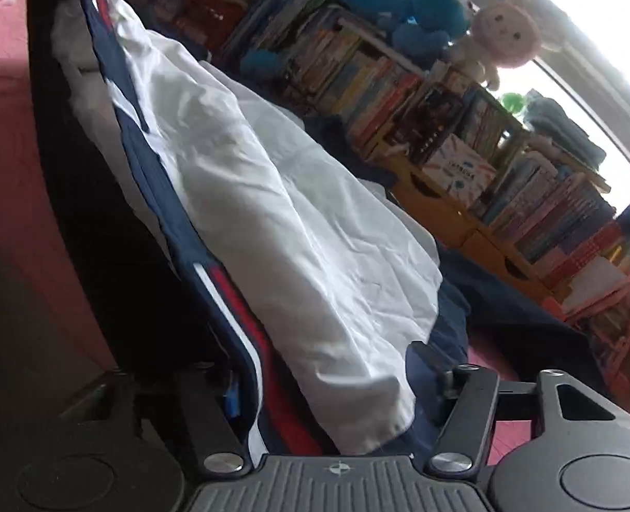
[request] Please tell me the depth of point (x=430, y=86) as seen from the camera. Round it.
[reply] About 27 inches.
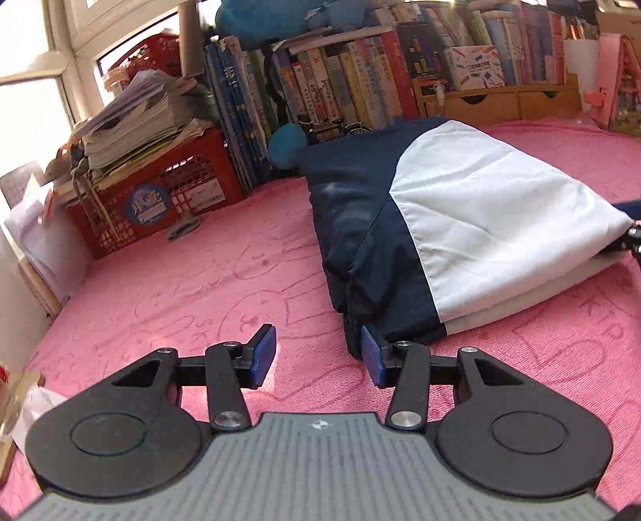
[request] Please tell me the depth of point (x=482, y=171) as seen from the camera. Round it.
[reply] About 8 inches.
